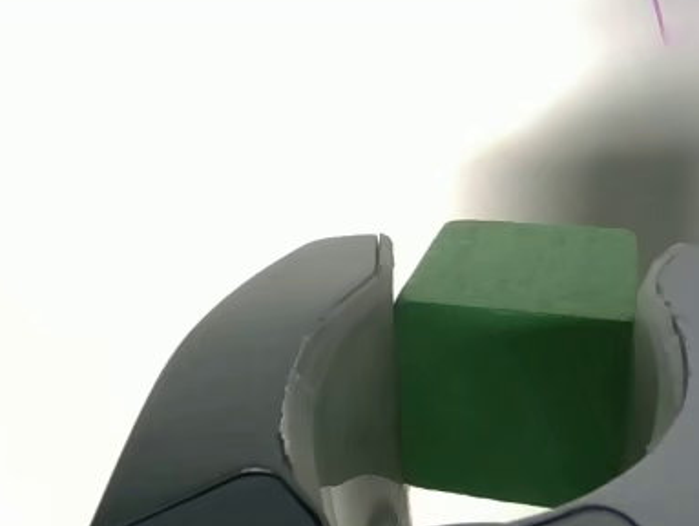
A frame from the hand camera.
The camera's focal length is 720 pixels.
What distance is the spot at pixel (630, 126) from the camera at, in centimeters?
22.5 cm
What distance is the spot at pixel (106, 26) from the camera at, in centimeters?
25.7 cm
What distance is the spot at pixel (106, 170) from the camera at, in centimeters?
28.2 cm
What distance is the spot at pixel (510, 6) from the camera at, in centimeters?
22.1 cm
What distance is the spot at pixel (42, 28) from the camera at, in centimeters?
26.4 cm
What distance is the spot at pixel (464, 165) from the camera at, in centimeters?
24.5 cm
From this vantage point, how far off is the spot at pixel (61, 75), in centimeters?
27.0 cm
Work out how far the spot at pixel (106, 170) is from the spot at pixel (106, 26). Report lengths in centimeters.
5.3 cm
